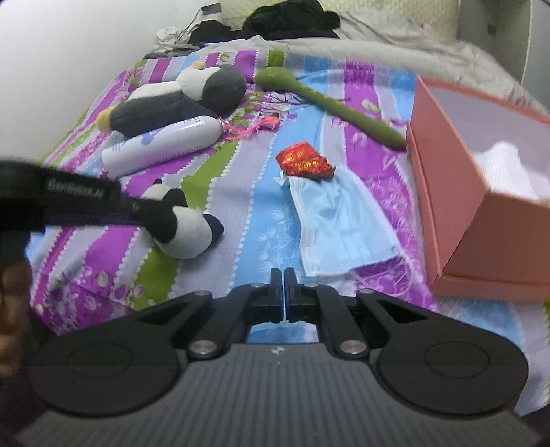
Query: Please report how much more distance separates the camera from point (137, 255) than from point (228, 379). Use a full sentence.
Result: Behind point (228, 379), at a greater camera distance, sits point (137, 255), by 20.7 centimetres.
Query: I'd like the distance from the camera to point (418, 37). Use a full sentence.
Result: The depth of point (418, 37) is 73.6 centimetres.
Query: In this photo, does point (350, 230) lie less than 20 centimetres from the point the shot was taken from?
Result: no
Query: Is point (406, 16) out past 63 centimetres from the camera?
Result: yes
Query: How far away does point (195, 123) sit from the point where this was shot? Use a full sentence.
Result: Measured from the camera, point (195, 123) is 39.8 centimetres away.
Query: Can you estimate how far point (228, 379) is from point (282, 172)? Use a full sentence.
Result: The distance of point (282, 172) from point (228, 379) is about 30.3 centimetres.
